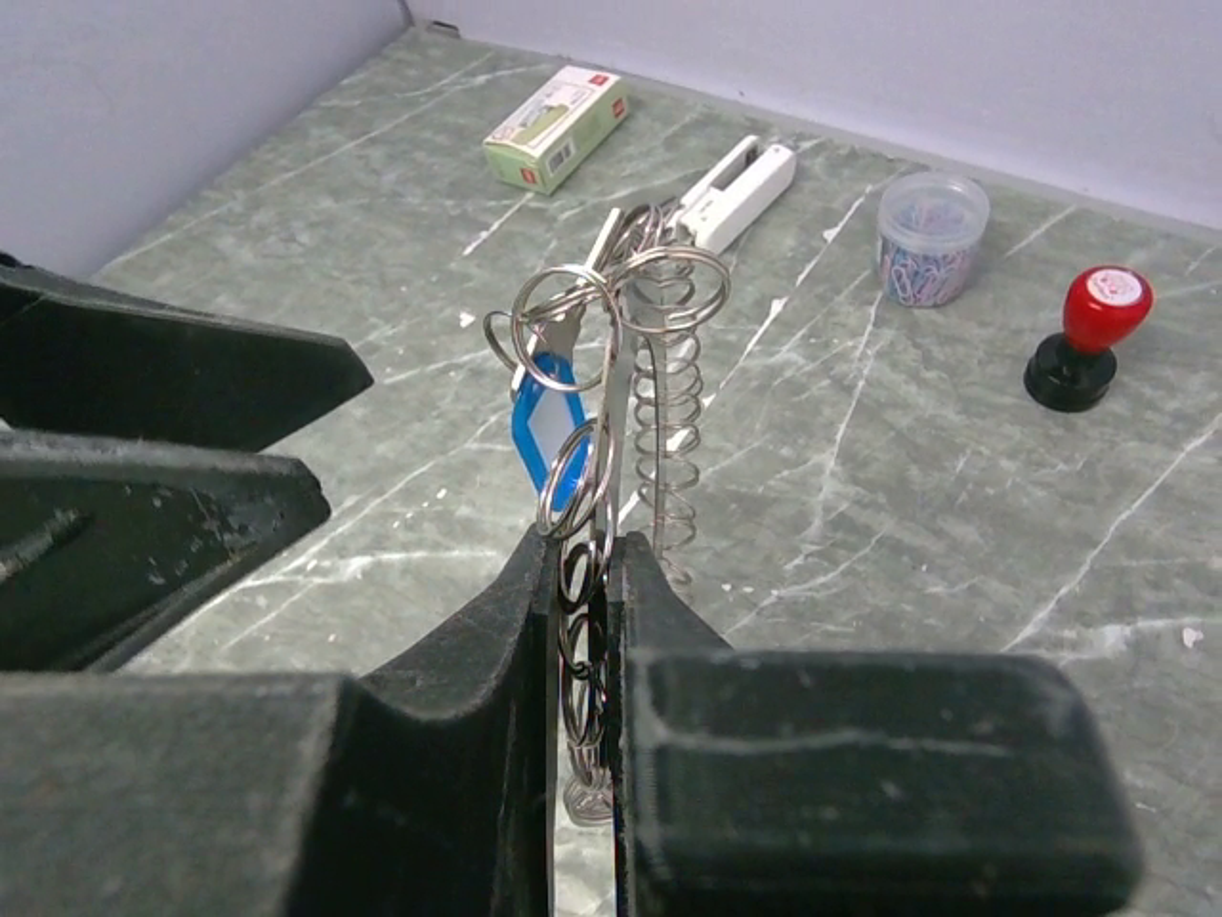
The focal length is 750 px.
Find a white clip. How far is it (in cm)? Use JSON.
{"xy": [753, 176], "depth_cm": 50.3}
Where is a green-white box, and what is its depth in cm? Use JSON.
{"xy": [541, 144], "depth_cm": 54.6}
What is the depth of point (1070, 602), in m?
0.351
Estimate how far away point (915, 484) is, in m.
0.395
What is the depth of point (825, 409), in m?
0.429
